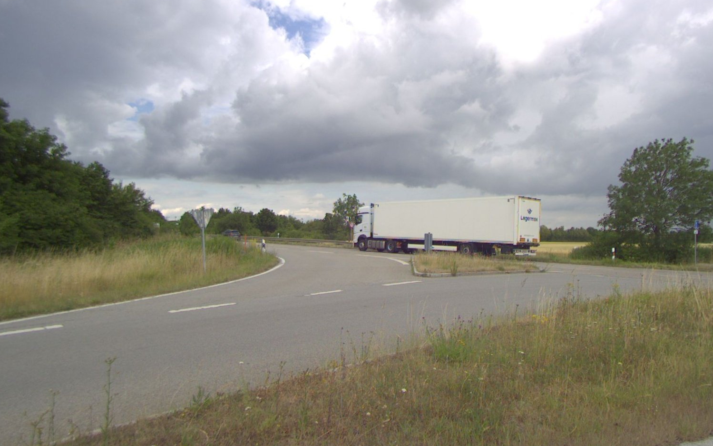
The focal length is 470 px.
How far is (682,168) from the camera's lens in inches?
1228

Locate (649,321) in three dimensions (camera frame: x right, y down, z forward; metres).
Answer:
(4.23, 1.36, 6.79)

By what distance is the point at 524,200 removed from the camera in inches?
1111

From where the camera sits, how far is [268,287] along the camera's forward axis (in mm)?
11833

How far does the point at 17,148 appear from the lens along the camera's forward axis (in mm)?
25132

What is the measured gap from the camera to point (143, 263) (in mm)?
17265

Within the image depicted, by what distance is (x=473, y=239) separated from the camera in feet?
101

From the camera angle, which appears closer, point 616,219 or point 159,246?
point 159,246

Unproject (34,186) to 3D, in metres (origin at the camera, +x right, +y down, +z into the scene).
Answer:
(-16.71, -1.84, 24.22)

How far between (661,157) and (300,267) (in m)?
32.0

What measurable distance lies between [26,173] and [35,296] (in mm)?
18522

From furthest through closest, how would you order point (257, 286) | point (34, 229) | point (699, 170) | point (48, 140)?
1. point (699, 170)
2. point (48, 140)
3. point (34, 229)
4. point (257, 286)

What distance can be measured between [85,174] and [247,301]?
95.0 ft

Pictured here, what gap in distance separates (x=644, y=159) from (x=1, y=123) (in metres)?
39.5

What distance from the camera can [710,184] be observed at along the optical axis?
104 ft

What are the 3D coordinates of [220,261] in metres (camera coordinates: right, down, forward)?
(-5.77, 1.55, 19.90)

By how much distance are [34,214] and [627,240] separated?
37410 mm

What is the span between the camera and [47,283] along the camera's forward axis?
11605 mm

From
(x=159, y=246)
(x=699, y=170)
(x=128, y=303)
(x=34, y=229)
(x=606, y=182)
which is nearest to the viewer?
(x=128, y=303)

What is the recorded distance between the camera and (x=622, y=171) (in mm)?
33667

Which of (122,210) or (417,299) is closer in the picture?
(417,299)

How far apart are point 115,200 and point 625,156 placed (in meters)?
38.2

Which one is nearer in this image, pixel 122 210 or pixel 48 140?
pixel 48 140
